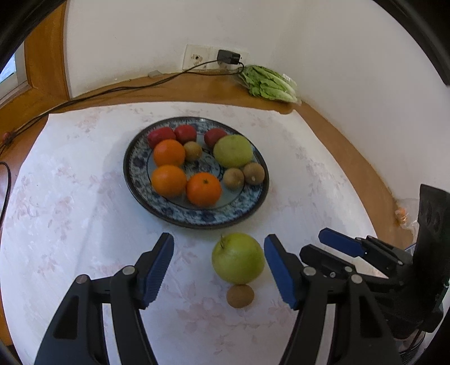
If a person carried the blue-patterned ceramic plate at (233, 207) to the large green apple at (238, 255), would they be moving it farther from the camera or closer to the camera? Closer
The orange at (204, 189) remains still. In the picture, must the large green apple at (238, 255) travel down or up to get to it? Up
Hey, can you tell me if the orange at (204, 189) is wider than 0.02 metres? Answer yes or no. Yes
